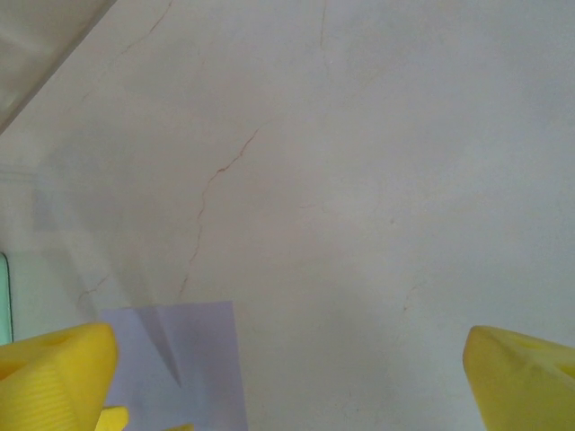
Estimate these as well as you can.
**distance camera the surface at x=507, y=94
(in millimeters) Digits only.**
163

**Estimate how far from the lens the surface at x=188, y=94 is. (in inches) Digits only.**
11.7

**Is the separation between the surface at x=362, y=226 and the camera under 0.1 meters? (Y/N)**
N

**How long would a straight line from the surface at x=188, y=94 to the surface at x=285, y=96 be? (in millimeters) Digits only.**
103

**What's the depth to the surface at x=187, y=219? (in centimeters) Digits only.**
29.3

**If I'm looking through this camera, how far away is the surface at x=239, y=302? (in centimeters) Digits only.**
25.7

